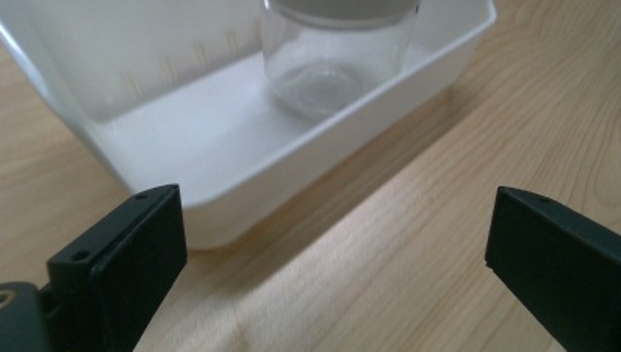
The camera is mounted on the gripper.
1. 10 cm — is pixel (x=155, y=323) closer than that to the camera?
No.
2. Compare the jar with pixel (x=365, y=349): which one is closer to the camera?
pixel (x=365, y=349)
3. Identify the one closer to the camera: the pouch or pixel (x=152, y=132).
No pouch in this image.
